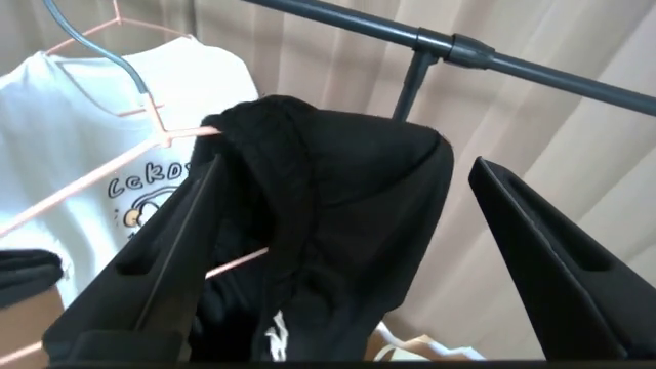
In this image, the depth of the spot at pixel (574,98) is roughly 625 mm.
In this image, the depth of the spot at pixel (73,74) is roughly 446 mm.
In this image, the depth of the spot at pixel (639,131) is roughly 637 mm.
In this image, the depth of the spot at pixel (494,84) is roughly 645 mm.
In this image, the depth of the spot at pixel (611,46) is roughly 561 mm.
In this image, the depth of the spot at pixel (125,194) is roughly 609 mm.
